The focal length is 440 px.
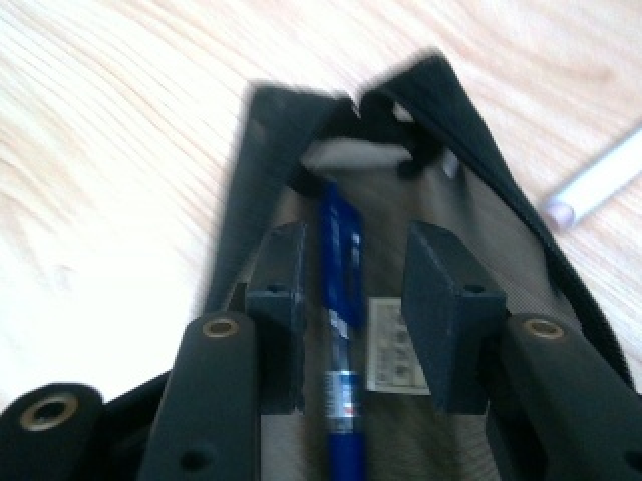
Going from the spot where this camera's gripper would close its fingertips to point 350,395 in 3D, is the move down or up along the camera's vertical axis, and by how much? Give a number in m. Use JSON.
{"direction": "down", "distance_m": 0.048}

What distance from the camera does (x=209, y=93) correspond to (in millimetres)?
207

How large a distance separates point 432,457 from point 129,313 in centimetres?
12.6

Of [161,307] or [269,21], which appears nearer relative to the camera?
[161,307]

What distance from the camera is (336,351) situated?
160 millimetres

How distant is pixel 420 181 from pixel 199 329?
133 millimetres

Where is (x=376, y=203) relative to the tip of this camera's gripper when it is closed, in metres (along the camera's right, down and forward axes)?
(0.016, -0.022, 0.068)

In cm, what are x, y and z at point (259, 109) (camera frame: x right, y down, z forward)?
(-1.8, -3.9, 12.8)

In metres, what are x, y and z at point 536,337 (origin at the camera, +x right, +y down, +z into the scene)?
(0.033, 0.015, 0.068)

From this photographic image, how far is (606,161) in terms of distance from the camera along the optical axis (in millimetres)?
168

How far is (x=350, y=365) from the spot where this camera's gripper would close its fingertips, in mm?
61

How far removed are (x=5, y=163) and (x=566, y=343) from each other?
0.239m

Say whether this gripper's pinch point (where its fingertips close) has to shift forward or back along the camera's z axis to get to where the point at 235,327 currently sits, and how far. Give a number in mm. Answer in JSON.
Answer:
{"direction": "back", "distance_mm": 41}

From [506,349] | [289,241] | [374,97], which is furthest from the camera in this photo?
[374,97]

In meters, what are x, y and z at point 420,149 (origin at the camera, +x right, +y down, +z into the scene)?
(0.039, -0.036, 0.172)

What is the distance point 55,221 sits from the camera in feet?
0.628

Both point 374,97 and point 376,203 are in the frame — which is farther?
point 376,203

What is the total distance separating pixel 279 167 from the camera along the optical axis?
113 mm

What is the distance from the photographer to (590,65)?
0.637ft

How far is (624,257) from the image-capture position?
16.6 centimetres

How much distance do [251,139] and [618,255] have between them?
14.3cm

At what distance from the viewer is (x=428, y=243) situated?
0.300 feet

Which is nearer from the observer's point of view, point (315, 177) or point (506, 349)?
point (506, 349)

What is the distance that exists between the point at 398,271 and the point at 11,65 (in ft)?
0.740

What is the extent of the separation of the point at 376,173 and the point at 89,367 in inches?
5.50

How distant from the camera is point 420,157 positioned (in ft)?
0.583

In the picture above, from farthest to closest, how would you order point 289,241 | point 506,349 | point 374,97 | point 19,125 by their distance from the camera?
1. point 19,125
2. point 374,97
3. point 289,241
4. point 506,349
